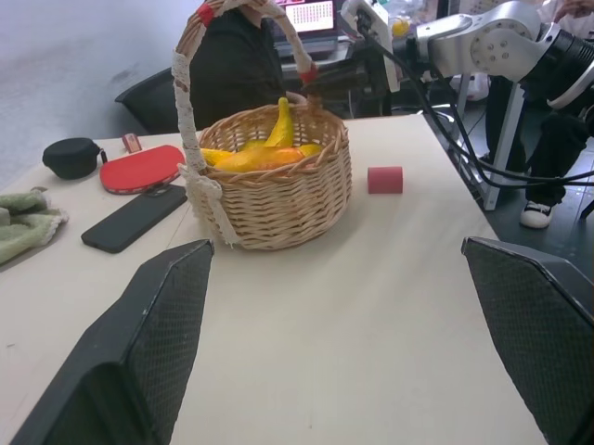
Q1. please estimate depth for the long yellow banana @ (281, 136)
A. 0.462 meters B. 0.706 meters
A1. A

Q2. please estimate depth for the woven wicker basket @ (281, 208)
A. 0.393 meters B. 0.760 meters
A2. A

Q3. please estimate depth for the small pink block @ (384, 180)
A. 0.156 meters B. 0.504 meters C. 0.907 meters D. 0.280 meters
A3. B

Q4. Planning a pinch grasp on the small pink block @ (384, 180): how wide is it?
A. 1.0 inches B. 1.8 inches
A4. B

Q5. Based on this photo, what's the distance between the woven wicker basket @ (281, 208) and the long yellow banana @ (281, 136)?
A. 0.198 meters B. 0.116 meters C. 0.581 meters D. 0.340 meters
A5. B

